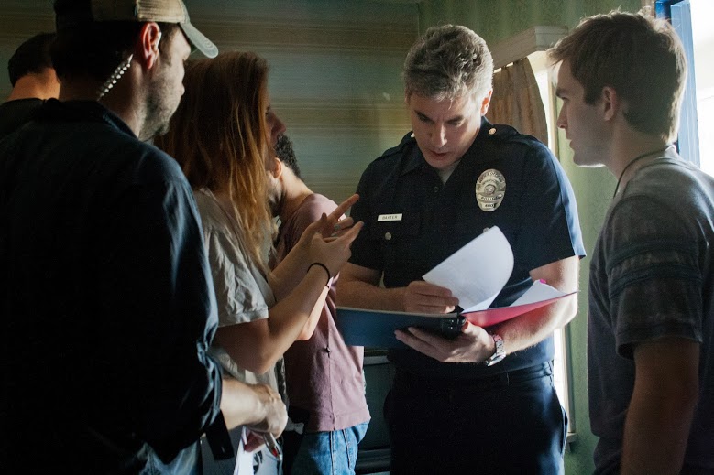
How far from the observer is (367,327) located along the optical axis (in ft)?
4.87

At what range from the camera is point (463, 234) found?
1.75m

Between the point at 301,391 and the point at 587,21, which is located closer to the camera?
the point at 587,21

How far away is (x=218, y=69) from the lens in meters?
1.47

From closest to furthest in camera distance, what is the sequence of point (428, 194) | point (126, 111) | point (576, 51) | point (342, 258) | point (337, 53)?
point (126, 111)
point (576, 51)
point (342, 258)
point (428, 194)
point (337, 53)

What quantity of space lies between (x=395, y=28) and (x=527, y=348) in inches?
149

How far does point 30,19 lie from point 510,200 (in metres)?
3.84

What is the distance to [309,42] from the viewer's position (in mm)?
4809

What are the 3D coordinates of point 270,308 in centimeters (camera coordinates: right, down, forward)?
(-17, 14, 139)

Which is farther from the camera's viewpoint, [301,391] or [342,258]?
[301,391]

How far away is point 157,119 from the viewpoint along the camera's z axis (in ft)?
3.59

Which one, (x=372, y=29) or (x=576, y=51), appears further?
(x=372, y=29)

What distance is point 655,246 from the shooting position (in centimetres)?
99

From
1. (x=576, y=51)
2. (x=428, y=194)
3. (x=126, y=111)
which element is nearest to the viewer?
(x=126, y=111)

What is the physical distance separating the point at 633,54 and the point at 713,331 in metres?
0.48

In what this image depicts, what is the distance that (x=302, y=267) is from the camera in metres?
1.66

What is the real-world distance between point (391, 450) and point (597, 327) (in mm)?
822

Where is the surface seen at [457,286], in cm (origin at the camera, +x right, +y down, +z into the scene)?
(21, 10, 145)

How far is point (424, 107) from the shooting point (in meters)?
1.82

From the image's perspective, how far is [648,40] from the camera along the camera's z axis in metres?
1.17

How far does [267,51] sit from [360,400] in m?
3.20

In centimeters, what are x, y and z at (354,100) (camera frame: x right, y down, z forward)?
(-2, -97, 488)

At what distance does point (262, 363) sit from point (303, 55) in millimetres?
3805
